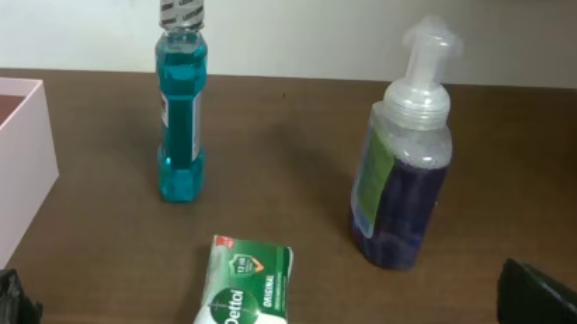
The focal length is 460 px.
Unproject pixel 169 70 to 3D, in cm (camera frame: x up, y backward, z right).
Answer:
(6.5, -31.3, -8.5)

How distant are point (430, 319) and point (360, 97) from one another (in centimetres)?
34.4

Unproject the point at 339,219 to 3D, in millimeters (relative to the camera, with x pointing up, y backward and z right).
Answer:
(-48, -392, 41)

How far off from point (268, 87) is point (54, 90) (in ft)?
0.888

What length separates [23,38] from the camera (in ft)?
1.806

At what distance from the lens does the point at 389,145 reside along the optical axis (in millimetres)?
311

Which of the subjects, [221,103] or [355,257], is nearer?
[355,257]

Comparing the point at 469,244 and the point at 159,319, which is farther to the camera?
the point at 469,244

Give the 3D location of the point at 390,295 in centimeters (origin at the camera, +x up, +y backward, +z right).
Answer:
(-9.2, -33.1, 7.0)

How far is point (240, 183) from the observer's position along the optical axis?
41.6 centimetres

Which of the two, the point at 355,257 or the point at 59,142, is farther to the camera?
the point at 59,142

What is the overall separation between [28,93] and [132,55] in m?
0.263

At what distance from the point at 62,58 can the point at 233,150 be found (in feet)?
0.979

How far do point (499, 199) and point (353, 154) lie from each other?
14.0 cm

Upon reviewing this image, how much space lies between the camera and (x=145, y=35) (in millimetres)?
572

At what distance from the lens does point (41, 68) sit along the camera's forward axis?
0.576 m

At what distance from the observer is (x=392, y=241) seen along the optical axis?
0.338 meters

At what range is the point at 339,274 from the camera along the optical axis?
13.40 inches

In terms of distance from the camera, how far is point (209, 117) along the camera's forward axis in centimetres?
51.5

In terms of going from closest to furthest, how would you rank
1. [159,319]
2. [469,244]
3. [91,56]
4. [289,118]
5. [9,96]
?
1. [159,319]
2. [9,96]
3. [469,244]
4. [289,118]
5. [91,56]

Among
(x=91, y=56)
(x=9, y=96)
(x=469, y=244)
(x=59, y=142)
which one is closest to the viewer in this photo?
(x=9, y=96)

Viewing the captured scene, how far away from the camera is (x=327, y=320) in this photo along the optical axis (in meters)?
0.305

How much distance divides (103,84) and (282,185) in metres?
0.292
